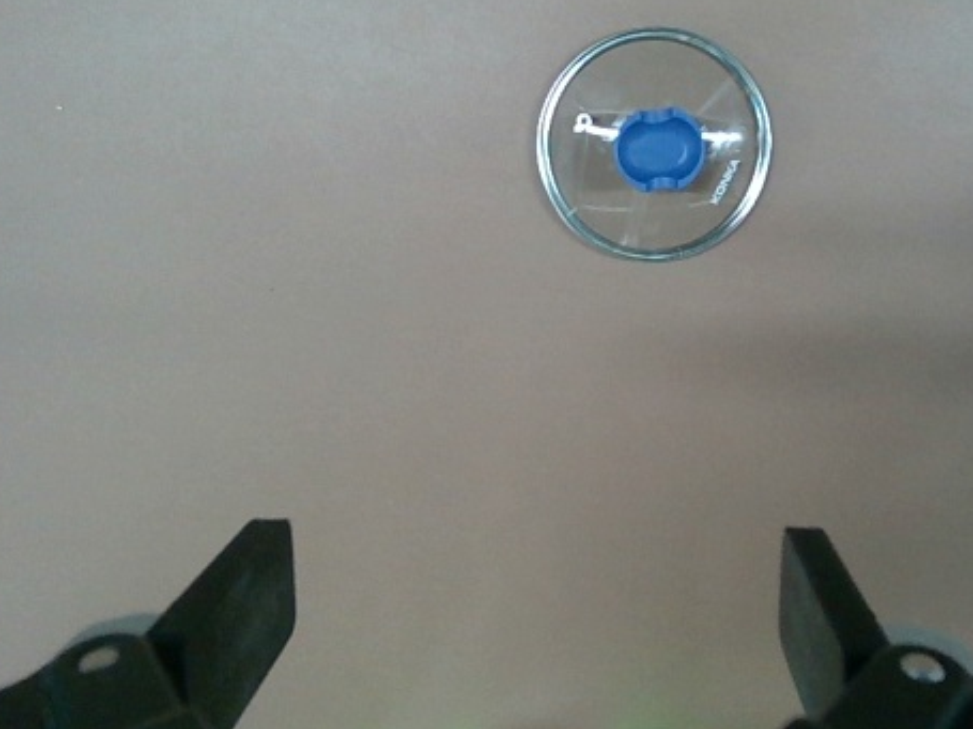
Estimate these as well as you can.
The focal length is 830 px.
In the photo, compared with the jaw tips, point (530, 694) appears lower.
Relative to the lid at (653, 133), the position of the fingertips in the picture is lower.
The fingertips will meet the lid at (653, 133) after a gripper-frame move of 5.2 cm right, 11.3 cm up and 41.0 cm forward.
